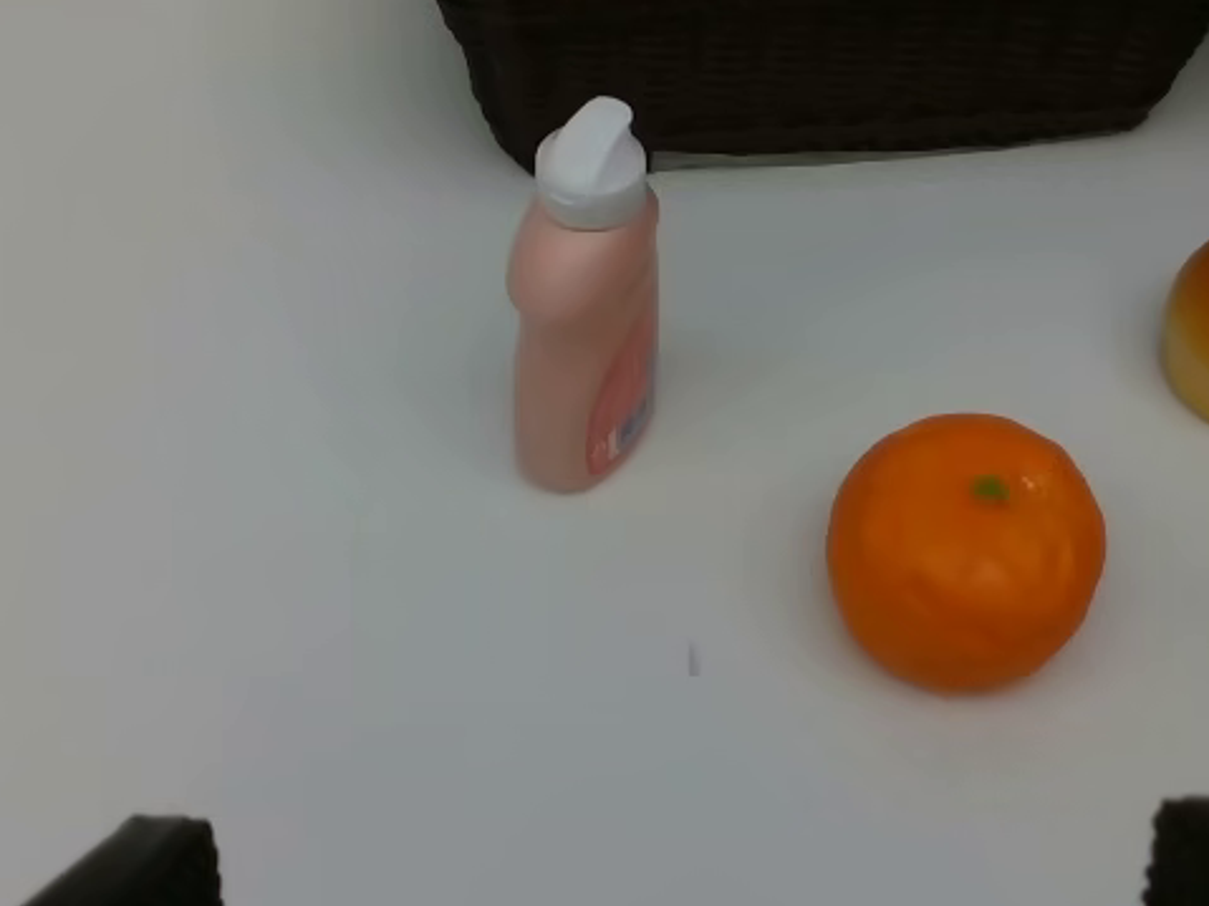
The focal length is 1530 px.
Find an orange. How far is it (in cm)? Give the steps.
Position in the image: (965, 526)
Opposite edges: (841, 614), (1090, 490)
Apparent span = sqrt((1090 - 841)^2 + (614 - 490)^2) = 278 px
Real span: about 7.1 cm
Depth = focal length * real span / apparent span = 1530 * 7.1 / 278 = 39.1 cm
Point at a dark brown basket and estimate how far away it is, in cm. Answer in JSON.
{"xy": [768, 8], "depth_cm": 47.4}
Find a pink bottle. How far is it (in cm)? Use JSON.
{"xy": [584, 266], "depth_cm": 38.9}
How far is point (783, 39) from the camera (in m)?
0.48
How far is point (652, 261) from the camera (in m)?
0.41
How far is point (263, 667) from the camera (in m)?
0.41
